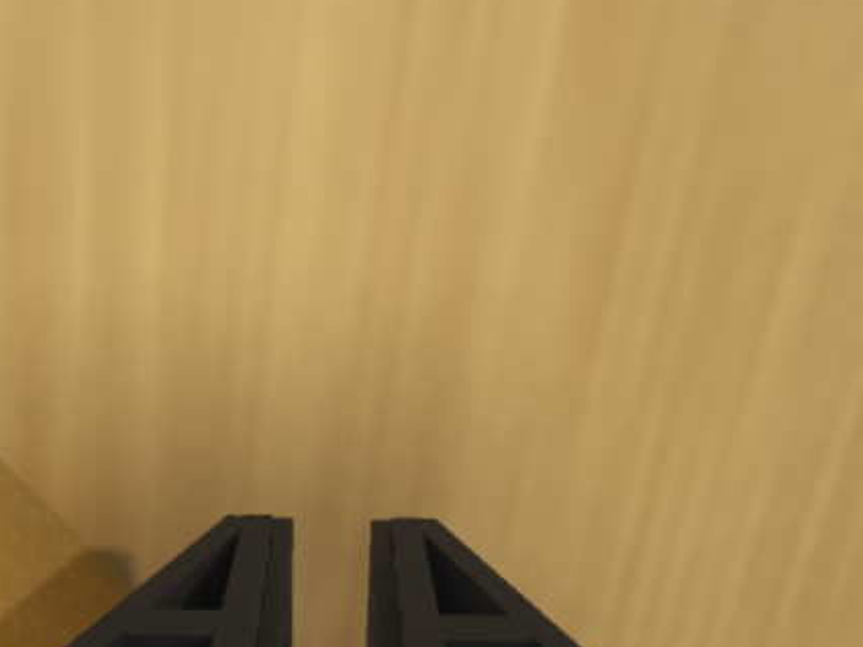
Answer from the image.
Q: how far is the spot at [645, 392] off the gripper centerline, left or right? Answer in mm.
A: 33 millimeters right
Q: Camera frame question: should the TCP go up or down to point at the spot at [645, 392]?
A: up
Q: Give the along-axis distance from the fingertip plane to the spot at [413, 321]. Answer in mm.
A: 11 millimeters
